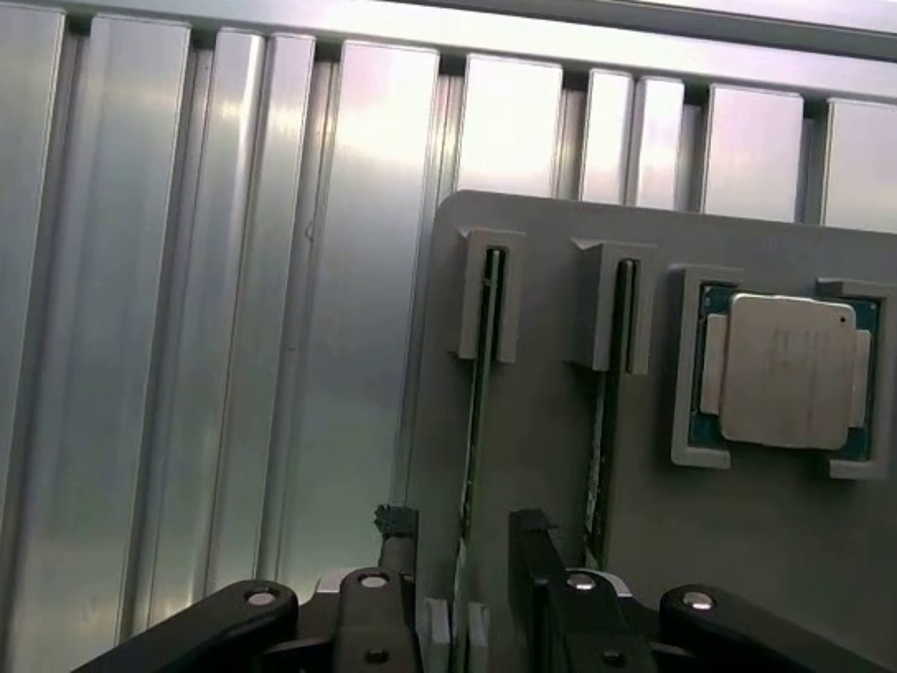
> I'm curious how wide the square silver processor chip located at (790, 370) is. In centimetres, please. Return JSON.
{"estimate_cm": 3.7}
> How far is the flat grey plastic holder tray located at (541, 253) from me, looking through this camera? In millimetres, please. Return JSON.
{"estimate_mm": 199}
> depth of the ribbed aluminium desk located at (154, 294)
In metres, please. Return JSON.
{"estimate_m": 0.200}
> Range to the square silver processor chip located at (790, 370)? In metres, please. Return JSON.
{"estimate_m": 0.185}
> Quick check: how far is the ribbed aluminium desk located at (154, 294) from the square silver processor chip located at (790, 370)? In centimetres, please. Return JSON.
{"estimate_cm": 19.0}
